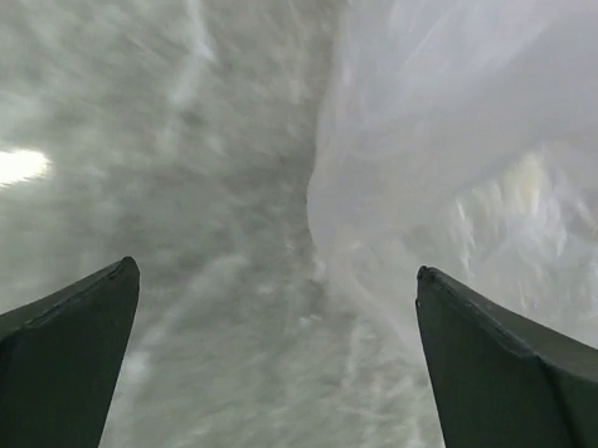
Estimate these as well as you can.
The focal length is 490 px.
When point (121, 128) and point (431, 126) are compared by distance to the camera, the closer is point (121, 128).
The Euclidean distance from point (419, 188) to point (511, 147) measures 9.5 centimeters.
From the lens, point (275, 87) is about 31.7 centimeters away.
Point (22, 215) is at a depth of 26.0 centimeters.
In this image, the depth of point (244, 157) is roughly 31.1 centimeters.
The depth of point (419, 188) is 36.7 centimeters.
